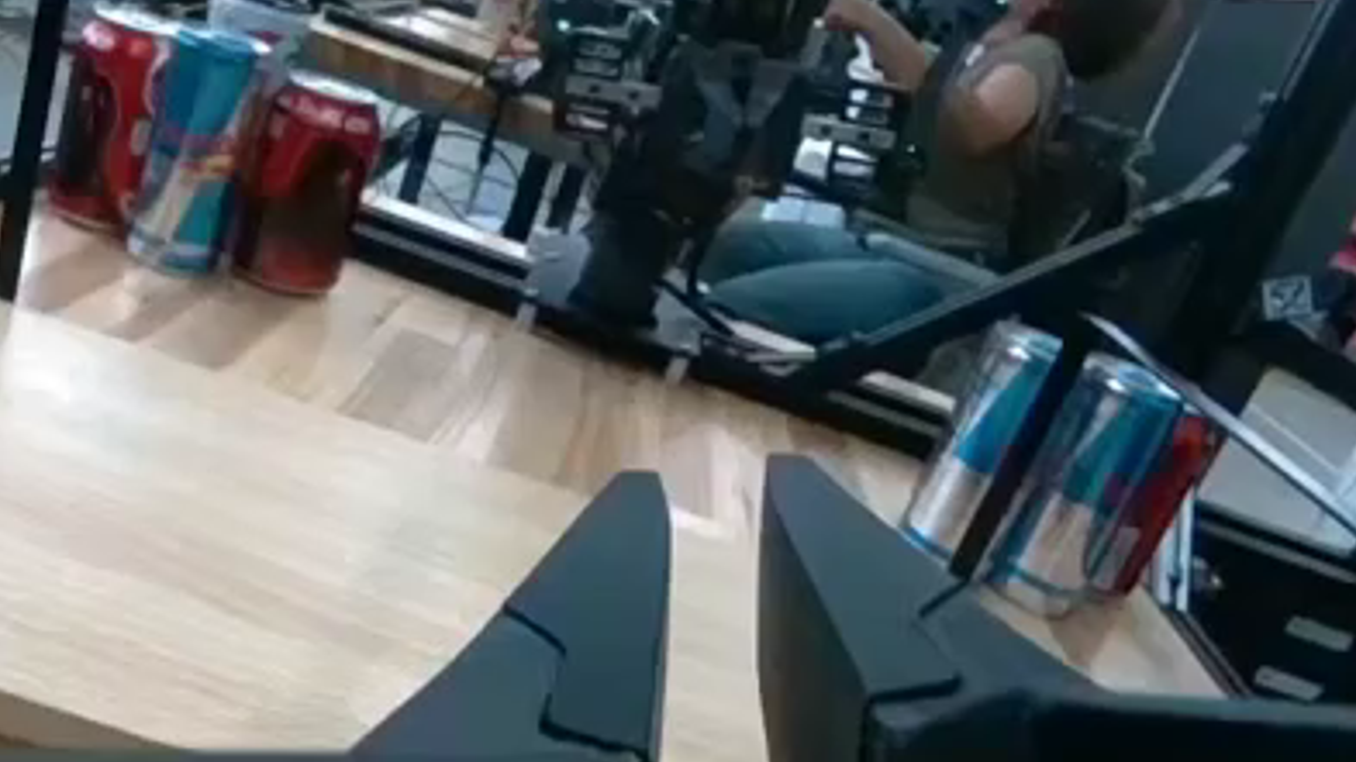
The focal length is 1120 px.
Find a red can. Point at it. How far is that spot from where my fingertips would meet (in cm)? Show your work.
Where the fingertips would meet: at (676, 525), depth: about 11.0 cm
Red can: at (125, 46), depth: about 62.6 cm
Forward = object depth - fingertip depth = 62.6 - 11.0 = 51.6 cm
Right of the fingertips: about -26.1 cm
Down from the fingertips: about -17.9 cm
Total distance = sqrt(forward^2 + right^2 + down^2) = sqrt(51.6^2 + (-26.1)^2 + (-17.9)^2) = 60.5 cm
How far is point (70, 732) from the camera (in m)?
0.264
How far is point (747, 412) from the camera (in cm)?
75.4
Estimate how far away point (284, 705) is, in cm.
29.0
